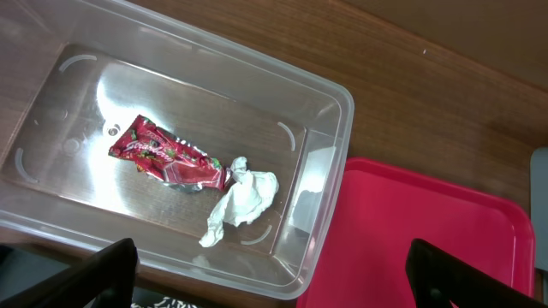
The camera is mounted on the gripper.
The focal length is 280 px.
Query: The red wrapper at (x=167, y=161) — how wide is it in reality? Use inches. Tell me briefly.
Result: The red wrapper at (x=167, y=161): about 1.8 in.
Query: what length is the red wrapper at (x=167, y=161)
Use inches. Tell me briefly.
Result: About 4.4 in.
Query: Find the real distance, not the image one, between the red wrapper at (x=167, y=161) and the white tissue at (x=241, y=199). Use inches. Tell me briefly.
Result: That's roughly 3.4 in.
